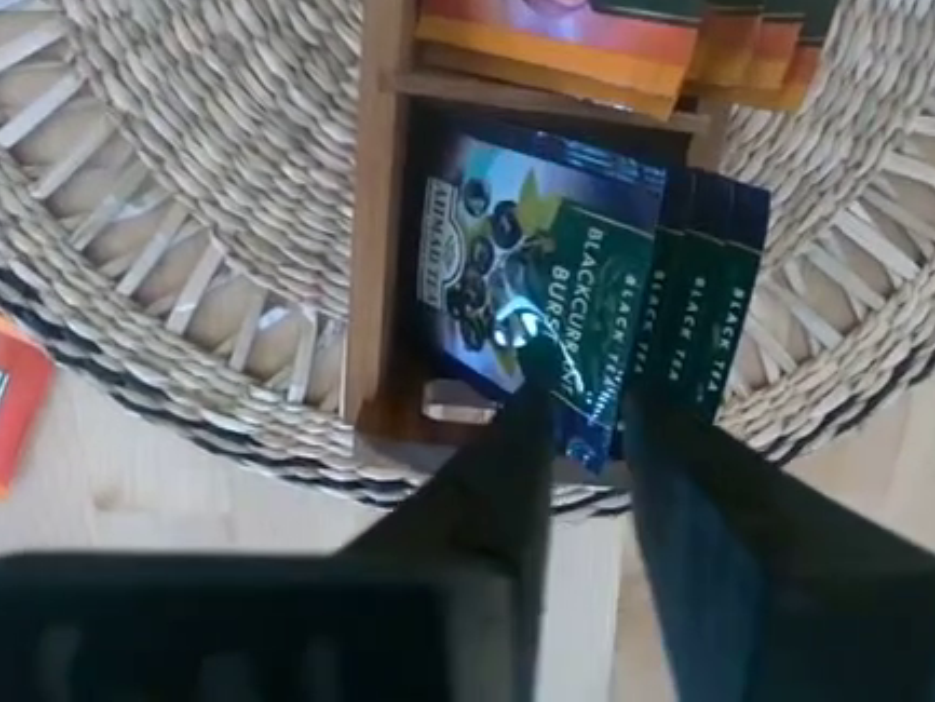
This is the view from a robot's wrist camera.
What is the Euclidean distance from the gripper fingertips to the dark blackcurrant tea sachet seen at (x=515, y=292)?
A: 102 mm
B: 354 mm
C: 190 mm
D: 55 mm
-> D
